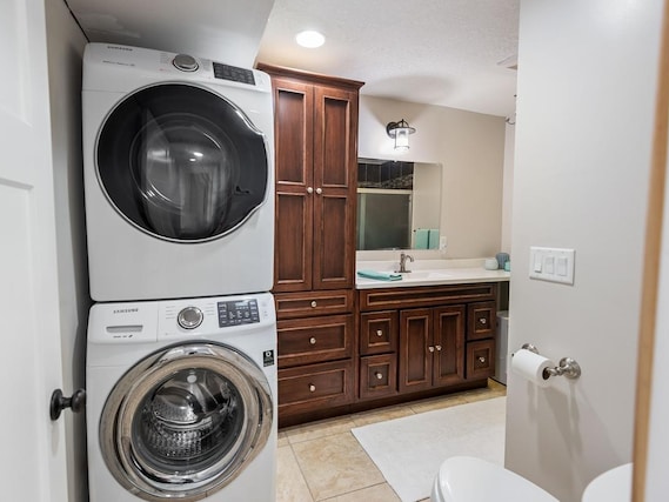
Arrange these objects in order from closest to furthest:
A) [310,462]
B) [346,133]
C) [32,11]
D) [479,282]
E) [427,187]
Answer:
[32,11] → [310,462] → [346,133] → [479,282] → [427,187]

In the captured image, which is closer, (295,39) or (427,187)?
(295,39)

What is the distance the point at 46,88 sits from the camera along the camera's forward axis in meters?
0.76

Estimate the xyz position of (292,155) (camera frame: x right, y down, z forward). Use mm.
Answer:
(-267, -596, 2160)

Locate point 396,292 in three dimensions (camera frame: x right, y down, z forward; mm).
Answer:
(439, 292, 2466)

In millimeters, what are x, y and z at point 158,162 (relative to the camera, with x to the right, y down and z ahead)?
(-663, -331, 1280)

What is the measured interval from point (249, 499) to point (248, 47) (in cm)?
185

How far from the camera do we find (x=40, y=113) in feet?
2.41

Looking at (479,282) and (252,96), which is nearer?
(252,96)

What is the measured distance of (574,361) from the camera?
1171 millimetres

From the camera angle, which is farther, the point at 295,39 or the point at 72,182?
the point at 295,39

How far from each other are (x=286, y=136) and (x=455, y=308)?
5.80ft

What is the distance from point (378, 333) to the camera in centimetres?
243

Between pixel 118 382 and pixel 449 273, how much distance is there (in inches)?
103

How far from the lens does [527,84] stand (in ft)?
4.27

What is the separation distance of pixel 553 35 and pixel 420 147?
1.99 m

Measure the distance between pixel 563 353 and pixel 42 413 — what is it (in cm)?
148

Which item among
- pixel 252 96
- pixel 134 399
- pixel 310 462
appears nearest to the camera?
pixel 134 399

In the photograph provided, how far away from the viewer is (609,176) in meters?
1.06

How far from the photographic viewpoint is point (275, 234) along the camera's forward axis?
213 centimetres

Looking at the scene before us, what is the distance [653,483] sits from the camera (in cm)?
28

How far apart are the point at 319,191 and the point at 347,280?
62 centimetres

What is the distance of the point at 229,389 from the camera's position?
1.37 metres
